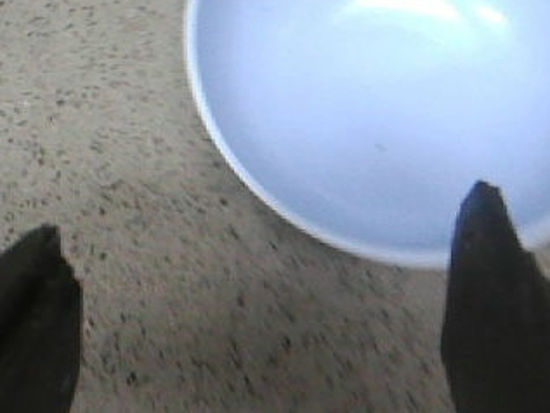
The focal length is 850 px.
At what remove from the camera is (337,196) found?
28.2 centimetres

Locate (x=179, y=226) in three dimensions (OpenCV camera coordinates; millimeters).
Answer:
(-32, 7, 287)

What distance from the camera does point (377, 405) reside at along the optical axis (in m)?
0.274

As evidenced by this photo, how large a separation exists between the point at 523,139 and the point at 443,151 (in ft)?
0.087

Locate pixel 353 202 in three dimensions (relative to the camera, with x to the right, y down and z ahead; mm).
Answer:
(26, -1, 282)

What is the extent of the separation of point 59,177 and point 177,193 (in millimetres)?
40

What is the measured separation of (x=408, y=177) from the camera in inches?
11.31

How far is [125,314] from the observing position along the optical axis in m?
0.280

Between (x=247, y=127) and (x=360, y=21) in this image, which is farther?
(x=360, y=21)

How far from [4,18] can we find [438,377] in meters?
0.195

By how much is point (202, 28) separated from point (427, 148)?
0.090 meters

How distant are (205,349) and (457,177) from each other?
9.9 cm

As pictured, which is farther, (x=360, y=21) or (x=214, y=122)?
(x=360, y=21)

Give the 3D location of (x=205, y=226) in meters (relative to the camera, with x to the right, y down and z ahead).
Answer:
(-0.023, 0.007, 0.287)

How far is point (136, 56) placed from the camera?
30.2 centimetres

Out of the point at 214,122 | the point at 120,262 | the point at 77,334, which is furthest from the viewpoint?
the point at 120,262

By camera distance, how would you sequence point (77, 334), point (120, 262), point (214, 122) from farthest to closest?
point (120, 262) > point (214, 122) > point (77, 334)

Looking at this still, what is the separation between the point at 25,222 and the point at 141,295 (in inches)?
1.83

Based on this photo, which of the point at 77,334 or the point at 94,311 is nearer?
the point at 77,334

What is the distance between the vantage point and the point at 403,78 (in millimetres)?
295

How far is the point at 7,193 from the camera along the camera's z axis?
0.289 m

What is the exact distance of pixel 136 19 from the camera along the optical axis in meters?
0.305

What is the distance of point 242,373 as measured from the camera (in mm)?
276
